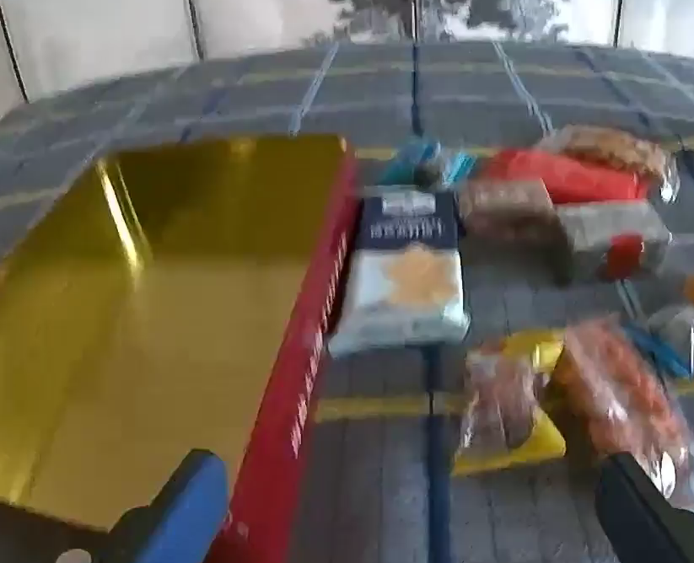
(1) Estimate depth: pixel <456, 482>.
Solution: About 17 cm.
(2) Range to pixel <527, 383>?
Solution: About 18 cm.
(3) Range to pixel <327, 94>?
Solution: About 48 cm.
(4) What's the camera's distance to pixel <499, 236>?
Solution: About 27 cm.
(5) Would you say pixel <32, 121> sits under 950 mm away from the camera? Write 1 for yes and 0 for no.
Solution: 1
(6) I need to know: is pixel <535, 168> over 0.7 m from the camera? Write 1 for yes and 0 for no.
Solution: 0
